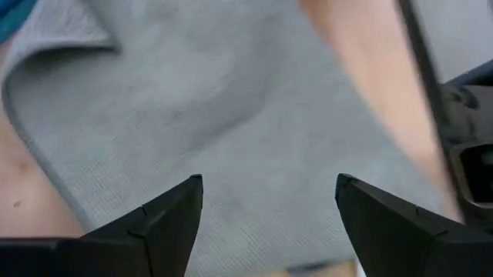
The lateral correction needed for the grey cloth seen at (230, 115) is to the left.
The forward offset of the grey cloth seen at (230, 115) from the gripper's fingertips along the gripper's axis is 2.4 in.
